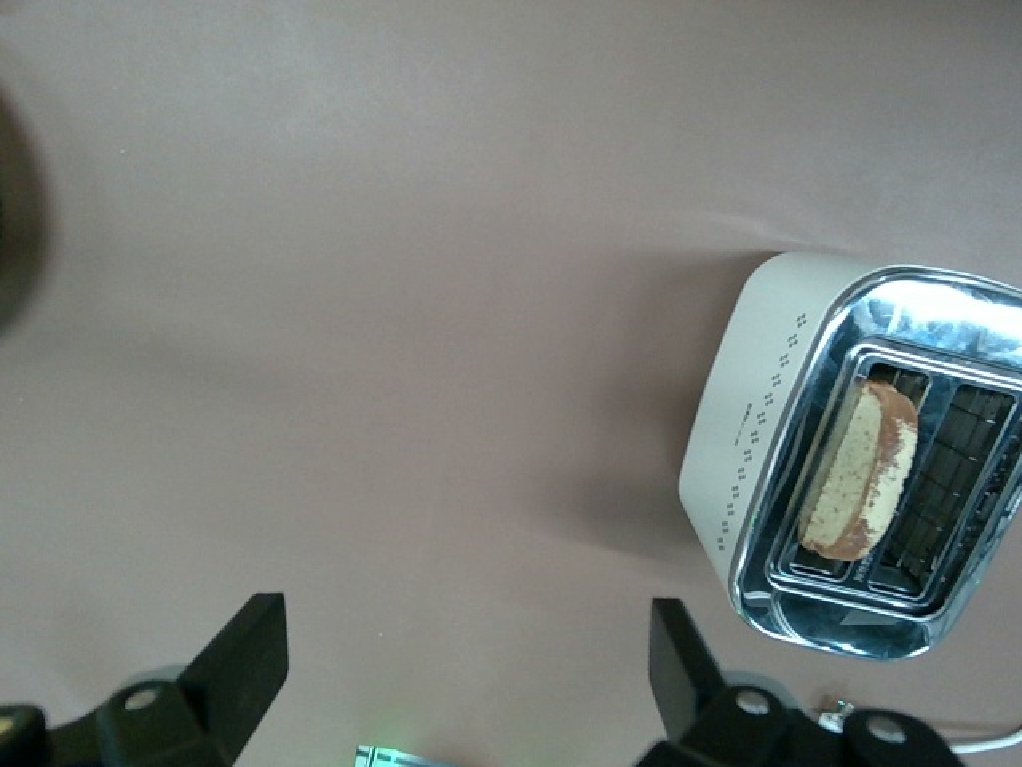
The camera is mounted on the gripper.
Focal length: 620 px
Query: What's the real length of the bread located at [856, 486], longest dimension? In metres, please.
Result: 0.107 m end to end.
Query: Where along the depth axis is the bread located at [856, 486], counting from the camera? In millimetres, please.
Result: It's 350 mm away.
